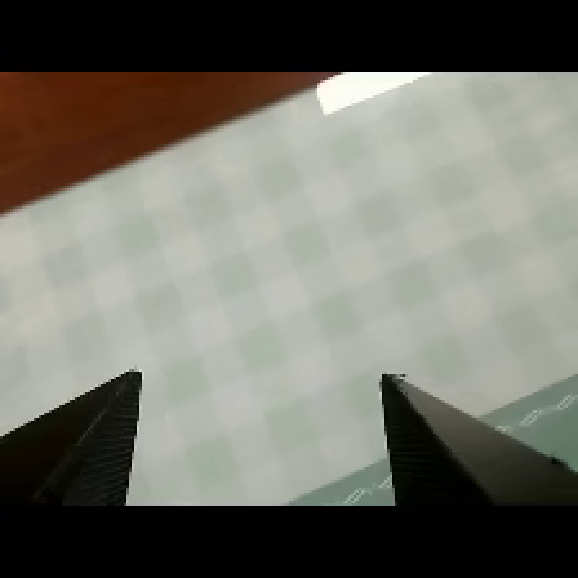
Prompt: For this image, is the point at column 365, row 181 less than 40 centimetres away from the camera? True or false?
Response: False.

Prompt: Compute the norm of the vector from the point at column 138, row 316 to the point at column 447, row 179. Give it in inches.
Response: 13.4 inches.

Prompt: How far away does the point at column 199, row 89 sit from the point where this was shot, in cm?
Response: 67.1 centimetres.

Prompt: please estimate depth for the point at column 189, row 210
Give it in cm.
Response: 63.6 centimetres.

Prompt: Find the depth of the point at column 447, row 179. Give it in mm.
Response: 628 millimetres.

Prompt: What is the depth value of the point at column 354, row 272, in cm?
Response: 61.2 centimetres.

